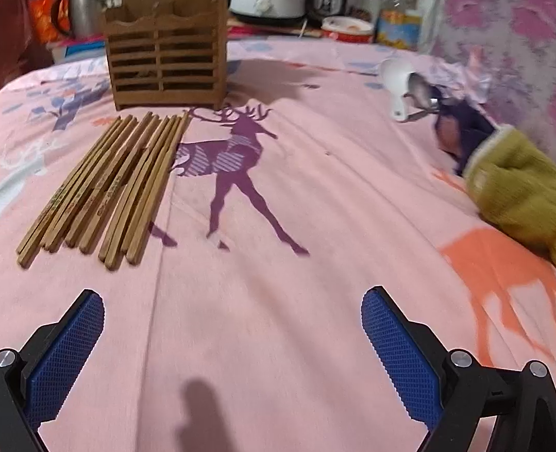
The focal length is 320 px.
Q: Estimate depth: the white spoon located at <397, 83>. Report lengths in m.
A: 0.445 metres
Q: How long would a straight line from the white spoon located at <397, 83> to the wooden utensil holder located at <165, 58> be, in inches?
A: 13.7 inches
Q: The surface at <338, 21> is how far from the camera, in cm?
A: 63.7 centimetres
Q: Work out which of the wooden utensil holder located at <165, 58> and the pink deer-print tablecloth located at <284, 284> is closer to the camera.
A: the pink deer-print tablecloth
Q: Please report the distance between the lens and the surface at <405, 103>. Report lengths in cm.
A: 40.3 centimetres
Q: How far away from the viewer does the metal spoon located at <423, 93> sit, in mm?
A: 416 millimetres
